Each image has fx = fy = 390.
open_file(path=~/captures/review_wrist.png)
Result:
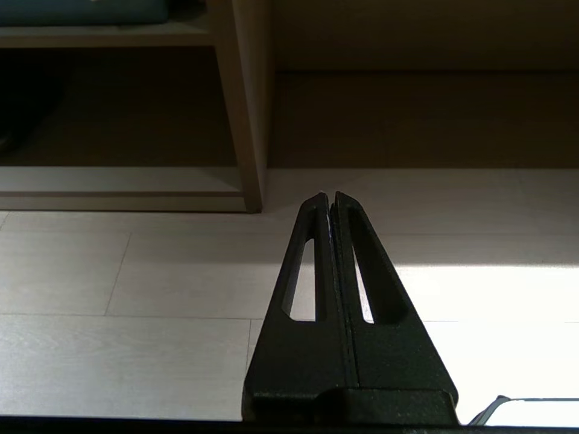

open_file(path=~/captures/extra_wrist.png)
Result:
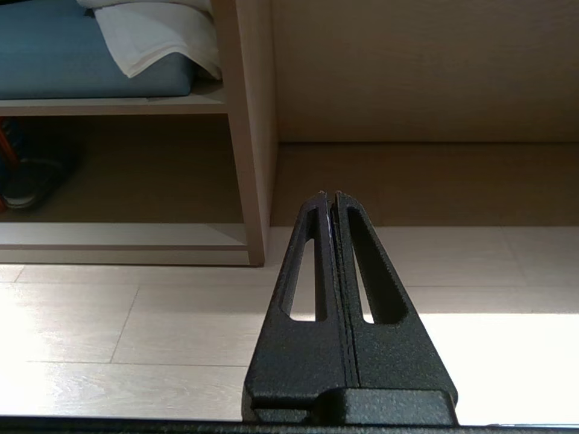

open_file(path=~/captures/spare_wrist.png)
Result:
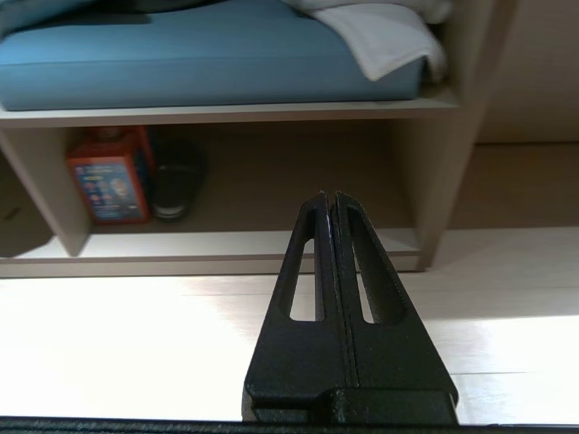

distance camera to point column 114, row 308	884 millimetres
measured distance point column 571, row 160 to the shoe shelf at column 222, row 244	1083 millimetres
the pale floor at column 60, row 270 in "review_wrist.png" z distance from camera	830 millimetres
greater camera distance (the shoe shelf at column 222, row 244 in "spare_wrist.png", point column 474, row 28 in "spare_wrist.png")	The shoe shelf at column 222, row 244 in "spare_wrist.png"
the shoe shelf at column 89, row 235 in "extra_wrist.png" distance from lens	938 millimetres
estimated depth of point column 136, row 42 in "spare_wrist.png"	632 millimetres
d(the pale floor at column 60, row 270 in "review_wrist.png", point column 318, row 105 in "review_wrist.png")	747 millimetres
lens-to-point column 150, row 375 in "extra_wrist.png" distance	769 millimetres
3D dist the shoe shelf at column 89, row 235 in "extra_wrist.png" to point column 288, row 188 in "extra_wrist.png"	530 millimetres
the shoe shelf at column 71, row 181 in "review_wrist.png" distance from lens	870 millimetres
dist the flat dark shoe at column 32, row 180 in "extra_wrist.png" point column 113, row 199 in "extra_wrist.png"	200 millimetres
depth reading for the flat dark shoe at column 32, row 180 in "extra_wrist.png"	996 millimetres
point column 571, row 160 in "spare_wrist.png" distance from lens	1185 millimetres
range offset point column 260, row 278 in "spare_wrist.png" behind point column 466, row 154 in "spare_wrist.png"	229 millimetres
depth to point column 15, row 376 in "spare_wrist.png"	784 millimetres
